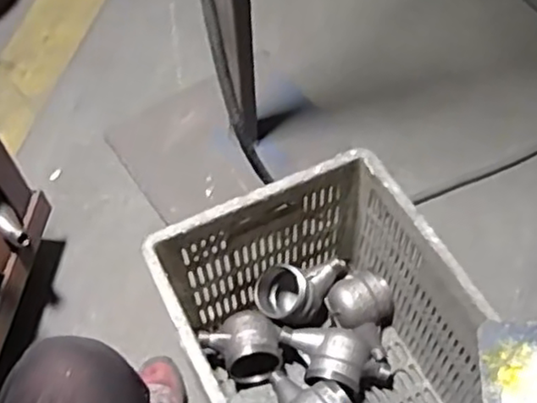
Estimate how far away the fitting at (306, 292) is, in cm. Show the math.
Edges: (255, 284), (345, 275)
Actual span ~ 13.3 cm
Apparent span = sqrt((345 - 255)**2 + (284 - 275)**2) = 90 px
Focal length ~ 660 px
Distance from the camera = focal length * actual span / apparent span = 660 * 13.3 / 90 = 97.5 cm
